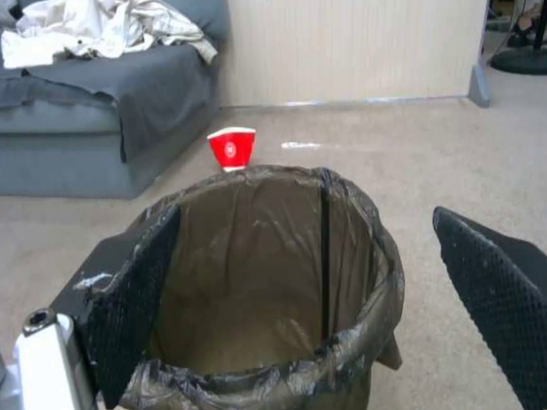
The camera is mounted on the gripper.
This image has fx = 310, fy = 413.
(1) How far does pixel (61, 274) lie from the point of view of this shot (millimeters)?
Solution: The depth is 697 millimeters.
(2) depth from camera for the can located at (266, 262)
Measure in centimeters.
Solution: The camera is 39.6 centimeters from the can located at (266, 262).
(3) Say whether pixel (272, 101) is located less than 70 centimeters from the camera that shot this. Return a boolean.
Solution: false
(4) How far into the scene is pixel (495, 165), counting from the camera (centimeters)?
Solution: It's roughly 88.7 centimeters from the lens.
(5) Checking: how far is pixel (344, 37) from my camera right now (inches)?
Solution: I'd say 53.6 inches.
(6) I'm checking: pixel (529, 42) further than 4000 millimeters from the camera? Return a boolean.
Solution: false
